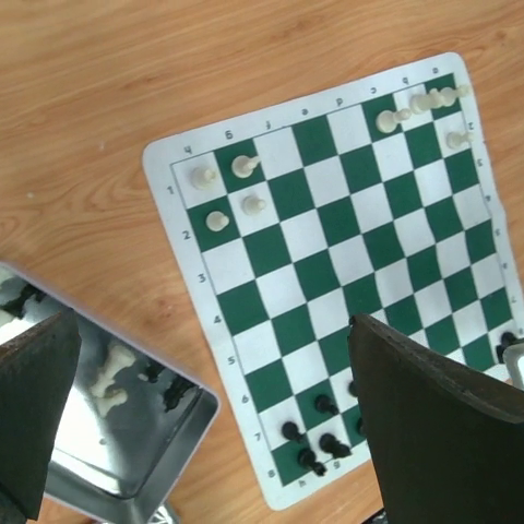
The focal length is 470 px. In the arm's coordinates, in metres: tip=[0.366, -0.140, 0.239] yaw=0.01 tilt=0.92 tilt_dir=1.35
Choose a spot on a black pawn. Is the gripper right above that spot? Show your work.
Black pawn: pixel (307, 461)
Going straight down, the gripper lands at: (129, 286)
Offset right in the picture ≈ 0.157 m
Offset up in the picture ≈ -0.154 m
Picture right, in the arm's axes = (cos(yaw), sin(yaw)) = (cos(0.01), sin(0.01)) = (1.000, 0.010)
Picture up, in the arm's axes = (-sin(yaw), cos(yaw)) = (-0.010, 1.000)
Move = offset right × picture right + offset up × picture up = 0.157 × (1.000, 0.010) + (-0.154) × (-0.010, 1.000) = (0.159, -0.152) m
Goal = tip + move = (0.366, -0.140) + (0.159, -0.152) = (0.525, -0.292) m
Distance to move = √(0.159² + (-0.152)²) = 0.220 m
Lined up (within 0.02 m)? 0.220 ≥ 0.02, so no
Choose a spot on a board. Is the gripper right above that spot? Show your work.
Board: pixel (374, 239)
Going straight down, the gripper lands at: (129, 286)
Offset right in the picture ≈ 0.223 m
Offset up in the picture ≈ 0.044 m
Picture right, in the arm's axes = (cos(yaw), sin(yaw)) = (cos(0.01), sin(0.01)) = (1.000, 0.010)
Picture up, in the arm's axes = (-sin(yaw), cos(yaw)) = (-0.010, 1.000)
Move = offset right × picture right + offset up × picture up = 0.223 × (1.000, 0.010) + 0.044 × (-0.010, 1.000) = (0.223, 0.046) m
Goal = tip + move = (0.366, -0.140) + (0.223, 0.046) = (0.589, -0.094) m
Distance to move = √(0.223² + 0.046²) = 0.228 m
Lined up (within 0.02 m)? 0.228 ≥ 0.02, so no
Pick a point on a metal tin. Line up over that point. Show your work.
Metal tin: pixel (123, 452)
Going straight down, the gripper lands at: (129, 286)
Offset right in the picture ≈ -0.002 m
Offset up in the picture ≈ -0.131 m
Picture right, in the arm's axes = (cos(yaw), sin(yaw)) = (cos(0.01), sin(0.01)) = (1.000, 0.010)
Picture up, in the arm's axes = (-sin(yaw), cos(yaw)) = (-0.010, 1.000)
Move = offset right × picture right + offset up × picture up = -0.002 × (1.000, 0.010) + (-0.131) × (-0.010, 1.000) = (-0.001, -0.131) m
Goal = tip + move = (0.366, -0.140) + (-0.001, -0.131) = (0.365, -0.271) m
Distance to move = √((-0.001)² + (-0.131)²) = 0.131 m
Already lined up (within 0.02 m)? 0.131 ≥ 0.02, so no
